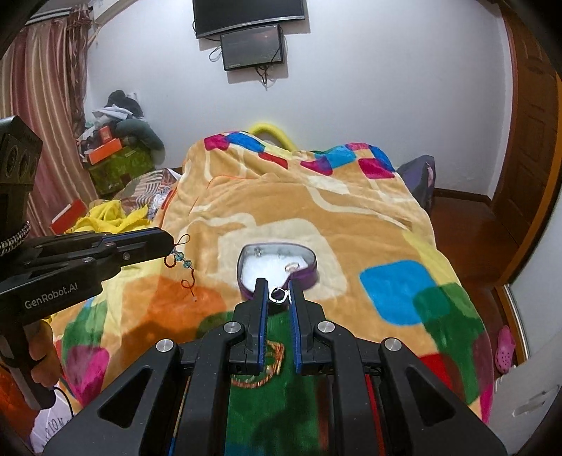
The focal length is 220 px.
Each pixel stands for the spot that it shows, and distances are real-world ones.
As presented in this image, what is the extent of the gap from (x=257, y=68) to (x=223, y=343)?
153.8 cm

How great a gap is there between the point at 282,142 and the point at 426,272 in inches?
53.47

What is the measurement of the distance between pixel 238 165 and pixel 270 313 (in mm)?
510

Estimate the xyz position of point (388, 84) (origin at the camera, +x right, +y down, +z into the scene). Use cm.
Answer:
(74.0, -96.1, 102.3)

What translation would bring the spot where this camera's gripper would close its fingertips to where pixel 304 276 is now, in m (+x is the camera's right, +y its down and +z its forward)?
(0.034, 0.015, 0.117)

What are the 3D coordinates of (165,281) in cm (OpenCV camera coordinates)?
(-14.3, 6.5, 25.7)

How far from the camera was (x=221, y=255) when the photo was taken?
0.32 m

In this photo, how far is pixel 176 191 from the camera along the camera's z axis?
2.139ft

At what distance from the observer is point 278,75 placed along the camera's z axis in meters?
1.14

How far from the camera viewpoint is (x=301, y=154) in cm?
83.2

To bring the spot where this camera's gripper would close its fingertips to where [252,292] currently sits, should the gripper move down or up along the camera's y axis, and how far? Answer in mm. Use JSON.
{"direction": "down", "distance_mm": 25}

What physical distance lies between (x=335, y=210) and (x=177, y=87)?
5.290 ft

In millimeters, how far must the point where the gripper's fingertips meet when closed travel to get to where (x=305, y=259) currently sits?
144

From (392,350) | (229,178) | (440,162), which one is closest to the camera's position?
(392,350)

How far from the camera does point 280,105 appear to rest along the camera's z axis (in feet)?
4.19

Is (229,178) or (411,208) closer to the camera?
(411,208)

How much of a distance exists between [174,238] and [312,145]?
4.298 feet

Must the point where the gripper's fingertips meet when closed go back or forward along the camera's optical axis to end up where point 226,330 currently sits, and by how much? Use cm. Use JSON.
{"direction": "back", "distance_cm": 5.4}

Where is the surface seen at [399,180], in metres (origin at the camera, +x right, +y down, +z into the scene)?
(0.403, -0.165, 0.601)

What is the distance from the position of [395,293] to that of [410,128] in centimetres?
147.7

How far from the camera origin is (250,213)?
38.5 centimetres

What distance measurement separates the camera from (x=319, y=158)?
2.546ft

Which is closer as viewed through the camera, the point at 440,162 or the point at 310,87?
the point at 310,87

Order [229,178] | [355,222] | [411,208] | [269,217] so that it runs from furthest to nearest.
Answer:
[229,178]
[411,208]
[269,217]
[355,222]

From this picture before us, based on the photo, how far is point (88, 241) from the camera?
12.1 centimetres

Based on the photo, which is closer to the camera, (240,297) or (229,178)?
(240,297)

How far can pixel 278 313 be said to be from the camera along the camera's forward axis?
23.2cm
